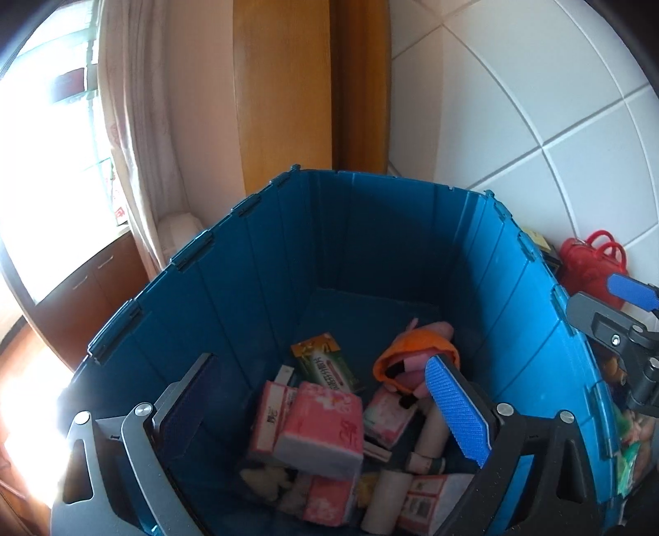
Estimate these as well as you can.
### Tell me the distance between the surface at x=356, y=318 and the surface at x=236, y=377. Round it.
32 cm

### Between the surface at x=353, y=120 and the surface at x=263, y=475, how far is it? Round it.
My estimate is 73 cm.

### Let me know the depth of the surface at x=311, y=398. Round it.
29 cm from the camera.

### The surface at x=311, y=398 and the surface at x=234, y=186: distance? Round it.
~97 cm

### What depth does the camera see the surface at x=236, y=377 at? Round it.
Roughly 31 cm.

### Find which of the surface at x=234, y=186 and the surface at x=249, y=263 lies farther from the camera.
The surface at x=234, y=186 is the farther one.

### Please report the distance between the lens and the surface at x=263, y=475. Round it.
27 cm from the camera.

### depth from camera for the surface at x=353, y=120
Round it.
Close to 53 cm.

